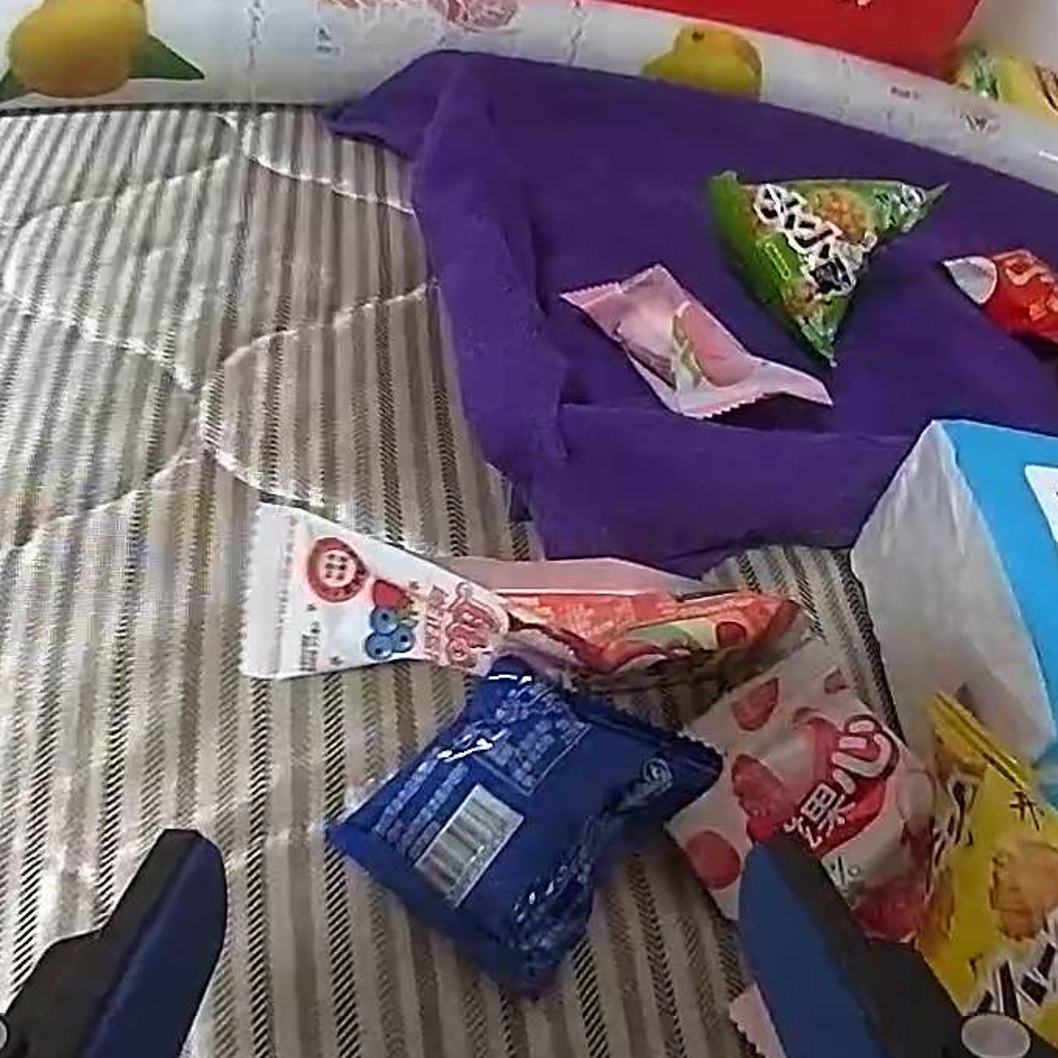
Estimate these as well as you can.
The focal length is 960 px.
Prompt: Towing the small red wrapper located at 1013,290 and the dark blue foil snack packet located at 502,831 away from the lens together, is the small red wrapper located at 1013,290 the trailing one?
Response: no

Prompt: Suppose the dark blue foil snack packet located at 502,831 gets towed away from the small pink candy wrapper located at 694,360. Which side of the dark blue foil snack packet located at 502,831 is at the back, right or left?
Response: right

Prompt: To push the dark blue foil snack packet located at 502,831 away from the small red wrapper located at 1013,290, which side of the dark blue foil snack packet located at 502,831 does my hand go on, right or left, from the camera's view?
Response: right

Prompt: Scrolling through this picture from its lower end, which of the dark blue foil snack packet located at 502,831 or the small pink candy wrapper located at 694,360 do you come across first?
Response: the dark blue foil snack packet

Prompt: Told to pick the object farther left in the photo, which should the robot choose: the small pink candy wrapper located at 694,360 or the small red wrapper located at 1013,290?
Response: the small pink candy wrapper

